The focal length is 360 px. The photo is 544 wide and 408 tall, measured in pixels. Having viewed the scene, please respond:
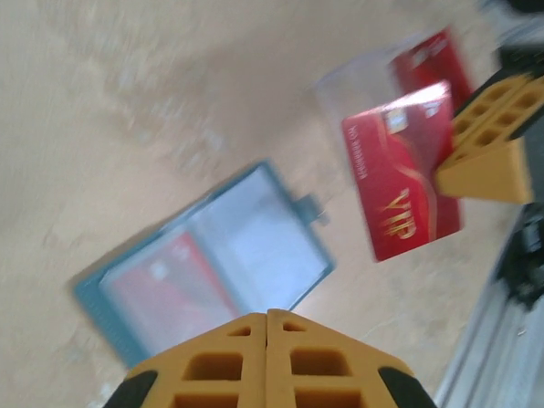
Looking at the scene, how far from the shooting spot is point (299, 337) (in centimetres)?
7.6

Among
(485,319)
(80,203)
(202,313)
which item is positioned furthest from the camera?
(485,319)

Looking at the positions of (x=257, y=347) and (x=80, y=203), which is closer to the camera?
(x=257, y=347)

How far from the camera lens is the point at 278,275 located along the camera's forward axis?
0.26m

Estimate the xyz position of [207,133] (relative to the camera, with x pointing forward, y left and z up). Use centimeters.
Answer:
(25.9, 4.7, 5.2)

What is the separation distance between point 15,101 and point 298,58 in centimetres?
22.7

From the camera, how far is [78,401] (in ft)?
0.61

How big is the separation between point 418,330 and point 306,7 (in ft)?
1.08

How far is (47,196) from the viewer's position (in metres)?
0.20

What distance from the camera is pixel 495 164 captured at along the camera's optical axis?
16.5cm

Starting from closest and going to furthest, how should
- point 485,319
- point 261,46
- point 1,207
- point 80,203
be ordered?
point 1,207 → point 80,203 → point 261,46 → point 485,319

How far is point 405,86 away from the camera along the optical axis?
0.35m

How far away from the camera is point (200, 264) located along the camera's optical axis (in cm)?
23.3

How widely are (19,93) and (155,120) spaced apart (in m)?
0.08

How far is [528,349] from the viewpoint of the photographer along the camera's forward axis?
442 mm

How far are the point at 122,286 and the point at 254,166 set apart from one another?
127 mm

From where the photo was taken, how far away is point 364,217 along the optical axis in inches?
7.40

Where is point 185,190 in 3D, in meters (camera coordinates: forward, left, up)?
(0.241, 0.059, 0.009)

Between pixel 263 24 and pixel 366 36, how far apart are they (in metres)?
0.14

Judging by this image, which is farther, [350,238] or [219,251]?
[350,238]

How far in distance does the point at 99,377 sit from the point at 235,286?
94mm

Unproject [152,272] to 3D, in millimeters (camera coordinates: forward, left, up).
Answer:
(218, 73, -42)
